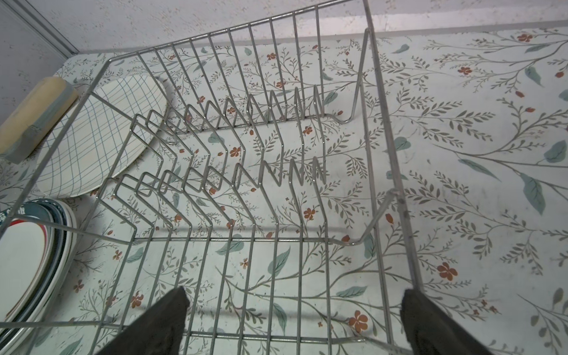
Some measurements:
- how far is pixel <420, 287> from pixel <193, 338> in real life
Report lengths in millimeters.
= 224
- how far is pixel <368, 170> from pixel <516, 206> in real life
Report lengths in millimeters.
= 140
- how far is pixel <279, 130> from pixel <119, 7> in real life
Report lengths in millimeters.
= 508
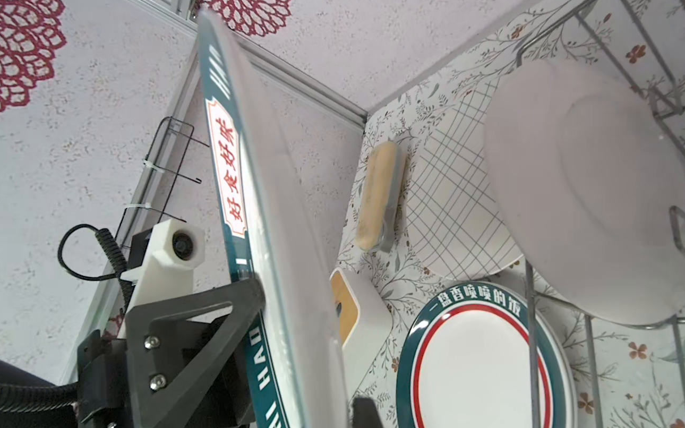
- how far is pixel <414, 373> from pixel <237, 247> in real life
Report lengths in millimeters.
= 316
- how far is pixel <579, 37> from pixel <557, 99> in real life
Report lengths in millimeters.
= 240
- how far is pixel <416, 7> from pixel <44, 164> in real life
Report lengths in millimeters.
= 632
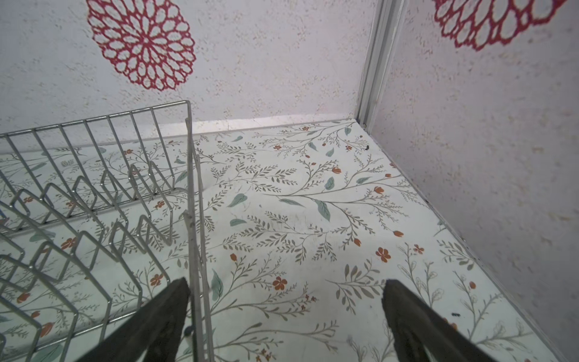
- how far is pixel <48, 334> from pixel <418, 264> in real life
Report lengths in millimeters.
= 385
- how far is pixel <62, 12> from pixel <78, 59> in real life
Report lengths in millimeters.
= 67
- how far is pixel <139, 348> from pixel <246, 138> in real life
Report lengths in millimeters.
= 395
